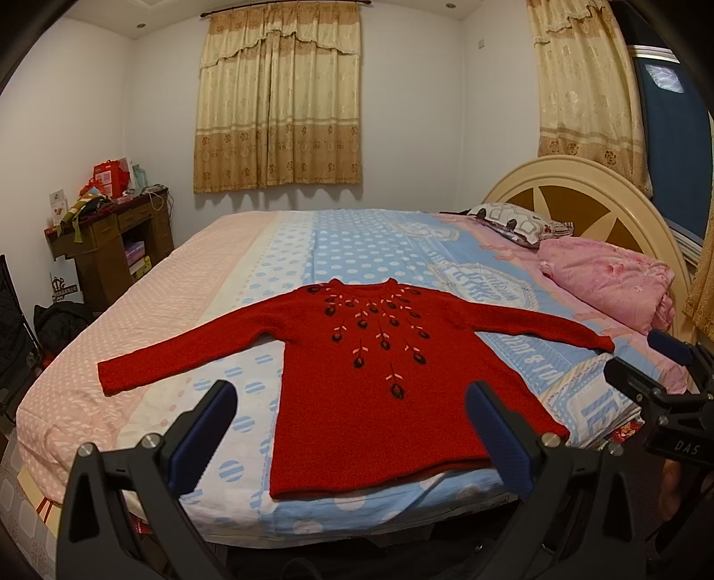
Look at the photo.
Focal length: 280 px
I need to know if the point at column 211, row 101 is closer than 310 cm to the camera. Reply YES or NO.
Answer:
YES.
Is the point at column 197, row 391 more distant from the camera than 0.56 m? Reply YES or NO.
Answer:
NO.
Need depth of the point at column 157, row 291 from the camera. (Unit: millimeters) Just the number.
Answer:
610
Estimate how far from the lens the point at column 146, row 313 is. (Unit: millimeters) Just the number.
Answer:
511
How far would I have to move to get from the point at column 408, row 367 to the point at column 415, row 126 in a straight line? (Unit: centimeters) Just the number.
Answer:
223.7
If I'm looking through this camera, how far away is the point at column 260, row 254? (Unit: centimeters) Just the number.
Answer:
83.9
